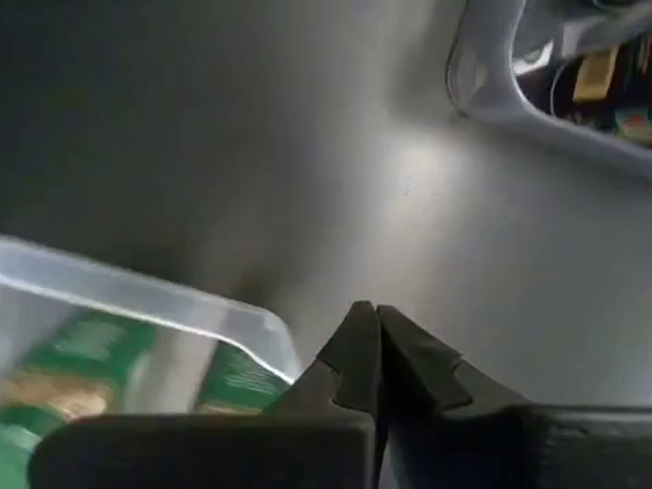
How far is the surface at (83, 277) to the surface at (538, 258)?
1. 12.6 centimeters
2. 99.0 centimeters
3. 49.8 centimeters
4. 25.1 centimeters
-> 4
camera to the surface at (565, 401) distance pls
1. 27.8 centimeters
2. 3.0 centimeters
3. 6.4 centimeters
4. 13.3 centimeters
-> 1
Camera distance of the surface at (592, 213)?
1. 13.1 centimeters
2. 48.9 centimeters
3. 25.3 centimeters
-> 3
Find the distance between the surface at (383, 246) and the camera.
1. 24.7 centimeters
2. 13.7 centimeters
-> 1
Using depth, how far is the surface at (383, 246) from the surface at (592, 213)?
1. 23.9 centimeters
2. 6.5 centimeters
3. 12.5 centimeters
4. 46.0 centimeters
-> 3
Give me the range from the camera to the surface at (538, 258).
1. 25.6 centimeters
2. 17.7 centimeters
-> 1
